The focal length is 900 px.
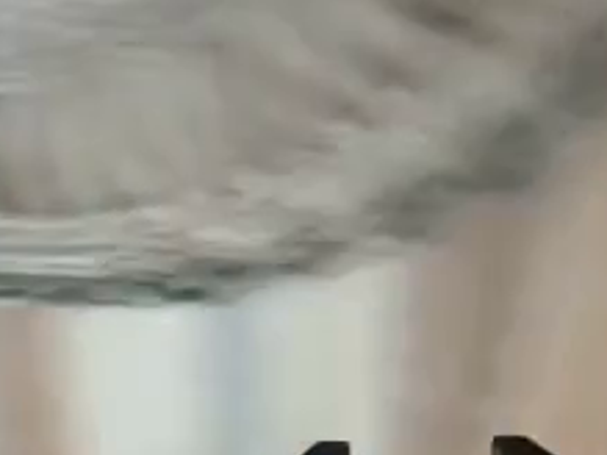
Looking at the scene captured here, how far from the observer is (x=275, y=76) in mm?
211

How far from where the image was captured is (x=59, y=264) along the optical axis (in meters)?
0.253

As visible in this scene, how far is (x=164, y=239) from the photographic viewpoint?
0.240 meters

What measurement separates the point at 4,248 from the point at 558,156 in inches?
5.97

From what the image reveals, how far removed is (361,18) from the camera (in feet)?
0.653

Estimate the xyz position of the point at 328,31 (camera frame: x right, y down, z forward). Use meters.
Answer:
(0.006, -0.042, 0.203)

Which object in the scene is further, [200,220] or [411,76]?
[200,220]

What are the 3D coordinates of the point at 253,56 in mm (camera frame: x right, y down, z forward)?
(-11, -38, 210)

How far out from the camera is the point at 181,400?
0.891ft

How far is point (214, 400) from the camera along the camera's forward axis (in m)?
0.268

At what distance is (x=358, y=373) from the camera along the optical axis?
9.82 inches

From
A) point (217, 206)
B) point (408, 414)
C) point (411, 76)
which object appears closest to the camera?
point (411, 76)

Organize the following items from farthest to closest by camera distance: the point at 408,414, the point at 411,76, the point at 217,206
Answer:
the point at 408,414, the point at 217,206, the point at 411,76

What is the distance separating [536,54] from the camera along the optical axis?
0.192 metres

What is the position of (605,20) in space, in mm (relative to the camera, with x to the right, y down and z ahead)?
(62, -42, 186)

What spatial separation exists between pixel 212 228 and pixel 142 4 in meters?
0.057

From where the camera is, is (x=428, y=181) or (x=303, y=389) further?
(x=303, y=389)

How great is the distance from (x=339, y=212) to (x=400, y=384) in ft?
0.186

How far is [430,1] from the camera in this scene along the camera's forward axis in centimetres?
19.3

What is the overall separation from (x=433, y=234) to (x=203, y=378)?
3.40 inches

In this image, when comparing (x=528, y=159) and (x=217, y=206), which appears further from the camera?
(x=217, y=206)

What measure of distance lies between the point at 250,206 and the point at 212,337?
0.155 feet
